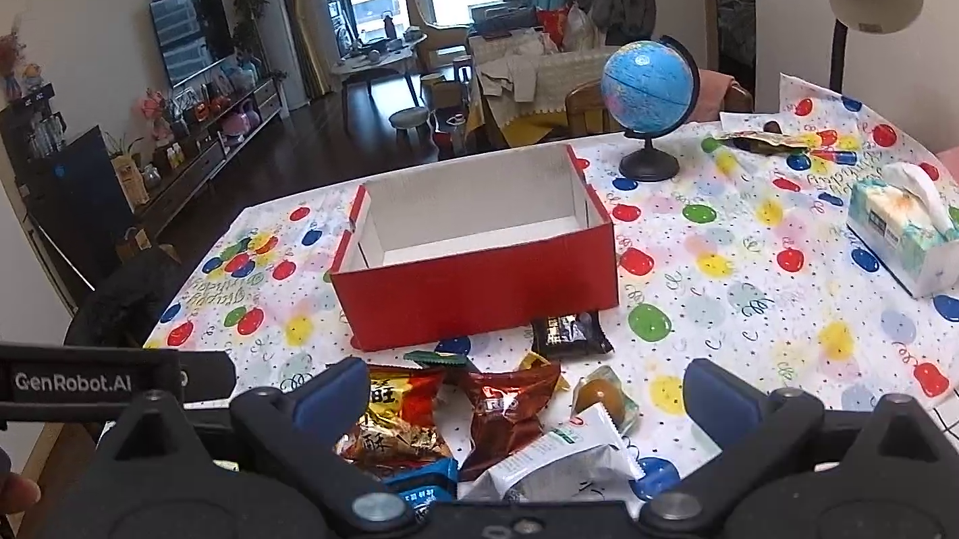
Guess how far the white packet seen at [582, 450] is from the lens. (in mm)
Around 321 mm.
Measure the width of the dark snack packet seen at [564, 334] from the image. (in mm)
Roughly 39 mm.
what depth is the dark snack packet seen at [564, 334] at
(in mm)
It's 457 mm away.
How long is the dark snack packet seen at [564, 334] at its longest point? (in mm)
Roughly 65 mm at its longest.
